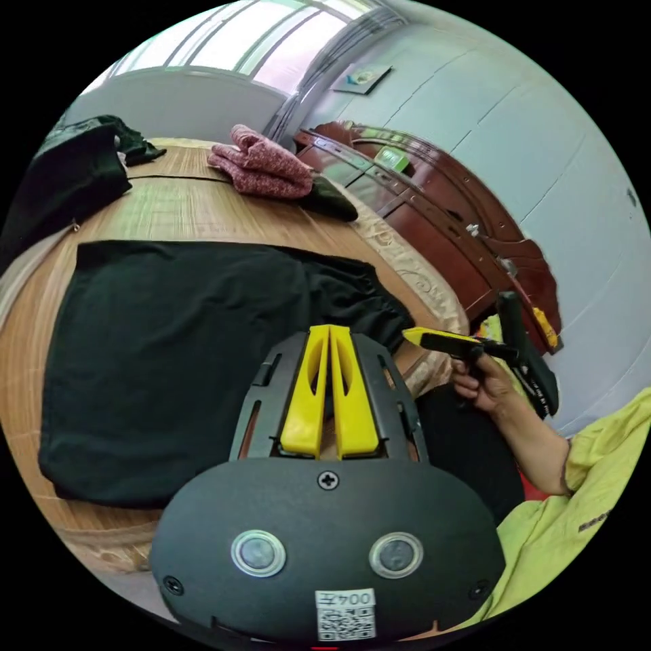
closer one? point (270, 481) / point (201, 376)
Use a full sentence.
Looking at point (270, 481) and point (201, 376), the camera sits closer to point (270, 481).

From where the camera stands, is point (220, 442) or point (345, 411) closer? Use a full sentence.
Checking point (220, 442) against point (345, 411), the one with less depth is point (345, 411).

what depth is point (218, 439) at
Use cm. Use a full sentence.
Point (218, 439) appears at a camera distance of 13.6 cm.

